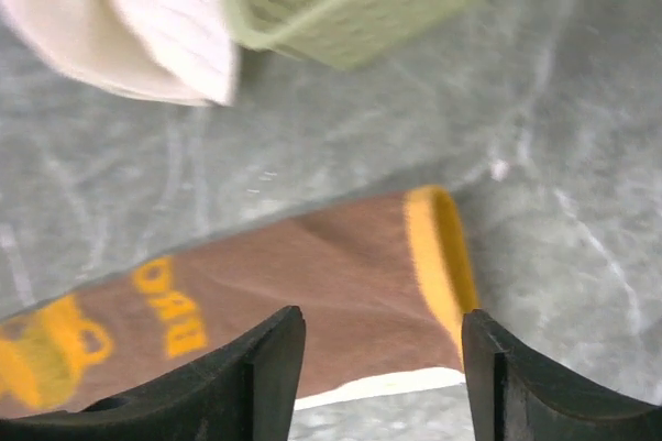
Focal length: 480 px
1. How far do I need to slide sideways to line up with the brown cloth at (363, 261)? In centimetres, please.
1.5 cm left
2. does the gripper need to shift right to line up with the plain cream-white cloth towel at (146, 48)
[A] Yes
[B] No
B
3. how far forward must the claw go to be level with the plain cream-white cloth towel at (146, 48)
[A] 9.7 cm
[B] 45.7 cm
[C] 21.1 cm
C
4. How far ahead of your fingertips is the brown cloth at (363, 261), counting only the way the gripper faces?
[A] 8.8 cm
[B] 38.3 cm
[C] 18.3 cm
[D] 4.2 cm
A
